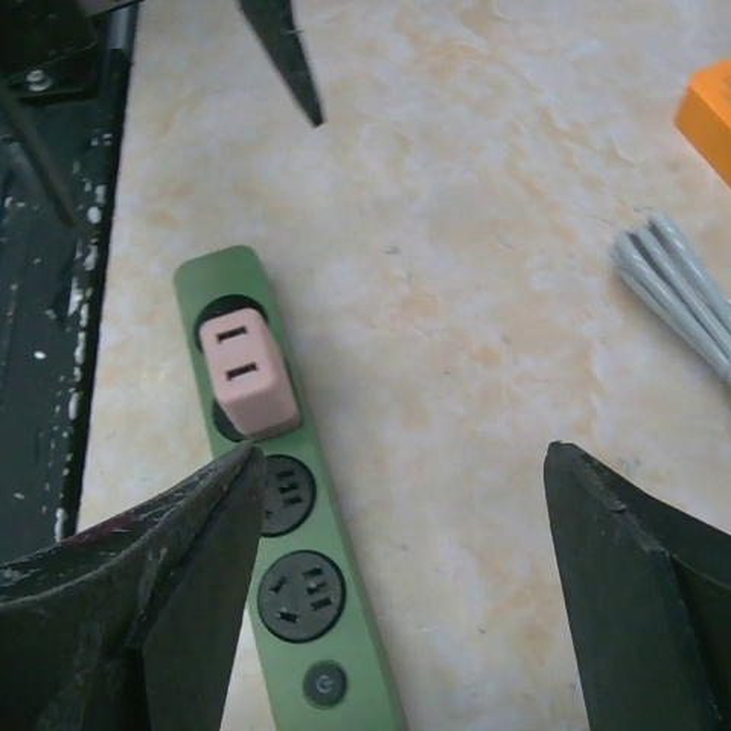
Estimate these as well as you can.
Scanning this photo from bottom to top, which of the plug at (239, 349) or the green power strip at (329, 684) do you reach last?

The plug

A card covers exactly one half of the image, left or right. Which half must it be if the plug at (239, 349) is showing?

Right

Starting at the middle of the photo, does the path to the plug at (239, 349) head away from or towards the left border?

Towards

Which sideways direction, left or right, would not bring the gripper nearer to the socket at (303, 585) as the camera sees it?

Right

